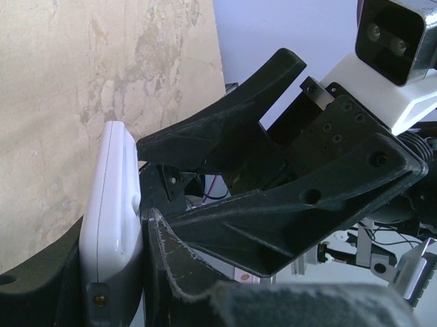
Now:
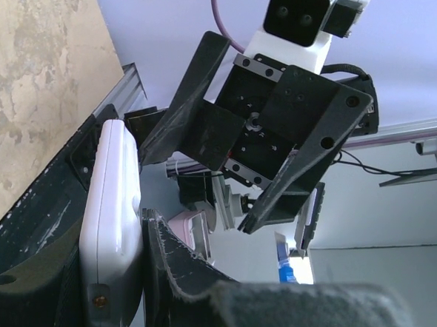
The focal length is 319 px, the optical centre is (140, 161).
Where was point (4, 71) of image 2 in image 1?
[122, 73]
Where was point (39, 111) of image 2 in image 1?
[144, 115]
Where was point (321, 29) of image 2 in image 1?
moved
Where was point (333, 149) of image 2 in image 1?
moved
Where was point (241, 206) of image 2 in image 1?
[316, 253]
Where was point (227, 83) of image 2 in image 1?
moved
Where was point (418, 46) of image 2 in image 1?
out of view
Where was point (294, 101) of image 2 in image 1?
moved
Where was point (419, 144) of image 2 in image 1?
out of view
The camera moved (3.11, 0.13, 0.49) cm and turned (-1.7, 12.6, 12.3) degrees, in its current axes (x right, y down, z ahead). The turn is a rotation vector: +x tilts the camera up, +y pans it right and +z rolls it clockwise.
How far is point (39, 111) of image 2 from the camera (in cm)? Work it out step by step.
Same point in image 1: (144, 115)
Lens distortion: small
With the camera's turn undone = (144, 115) rotated by (1.7, -12.6, -12.3) degrees = (62, 112)
Shift in x = 62 − 39 = 23 px
Pixels from centre = 62 − 140 = -78 px
Depth = (focal length × move right − pixels from centre × move ahead) ÷ shift = (319 × 3.11 − (-78) × 0.49) ÷ 23 = (992.09 − (-38.22)) ÷ 23 = 1030.31 ÷ 23 = 44.8 cm
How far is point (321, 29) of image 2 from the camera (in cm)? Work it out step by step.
Same point in image 1: it moved, so can't triangulate
Estimated depth ≈ 23.4 cm
